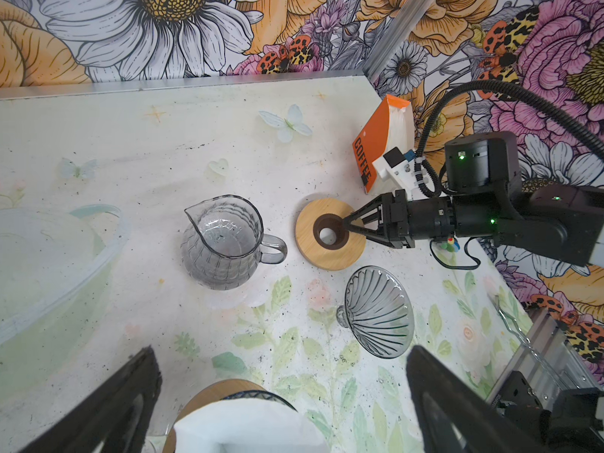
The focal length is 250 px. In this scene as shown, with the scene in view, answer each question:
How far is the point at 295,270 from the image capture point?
0.412m

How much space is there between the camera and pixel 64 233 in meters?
0.298

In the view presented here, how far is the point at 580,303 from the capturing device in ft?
1.974

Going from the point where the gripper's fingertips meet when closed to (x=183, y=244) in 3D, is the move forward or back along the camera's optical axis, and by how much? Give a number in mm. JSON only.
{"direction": "forward", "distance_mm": 237}

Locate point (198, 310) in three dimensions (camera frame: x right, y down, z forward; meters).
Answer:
(-0.138, 0.103, 0.332)

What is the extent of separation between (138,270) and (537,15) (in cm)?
80.4

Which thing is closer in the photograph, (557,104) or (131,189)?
(131,189)

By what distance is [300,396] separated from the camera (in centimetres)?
34.7

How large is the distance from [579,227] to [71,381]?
53.6 centimetres

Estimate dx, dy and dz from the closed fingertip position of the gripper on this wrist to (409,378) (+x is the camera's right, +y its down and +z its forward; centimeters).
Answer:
(4.8, 0.7, 0.7)

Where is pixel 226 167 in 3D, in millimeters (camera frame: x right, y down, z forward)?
(-132, -97, 430)

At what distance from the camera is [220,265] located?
29.9cm

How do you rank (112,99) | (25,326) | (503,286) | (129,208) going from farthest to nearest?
(503,286), (112,99), (129,208), (25,326)

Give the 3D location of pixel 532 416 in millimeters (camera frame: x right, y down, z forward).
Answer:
(341, 262, 414)

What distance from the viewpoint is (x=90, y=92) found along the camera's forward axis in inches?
14.96

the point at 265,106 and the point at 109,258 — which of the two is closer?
the point at 109,258

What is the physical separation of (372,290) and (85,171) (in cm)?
44.0

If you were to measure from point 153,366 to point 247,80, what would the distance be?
1.892 ft

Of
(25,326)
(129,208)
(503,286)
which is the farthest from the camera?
(503,286)

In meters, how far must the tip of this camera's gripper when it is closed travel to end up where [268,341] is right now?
0.281

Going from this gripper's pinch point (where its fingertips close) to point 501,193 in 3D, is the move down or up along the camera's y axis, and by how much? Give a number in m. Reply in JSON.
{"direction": "up", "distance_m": 0.083}

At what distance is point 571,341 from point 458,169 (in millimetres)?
604

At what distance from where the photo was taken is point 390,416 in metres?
0.390

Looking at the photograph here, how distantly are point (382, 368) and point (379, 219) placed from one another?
0.714 ft

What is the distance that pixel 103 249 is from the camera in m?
0.310

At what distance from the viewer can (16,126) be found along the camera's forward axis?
317 mm

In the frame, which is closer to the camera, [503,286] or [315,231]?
[315,231]
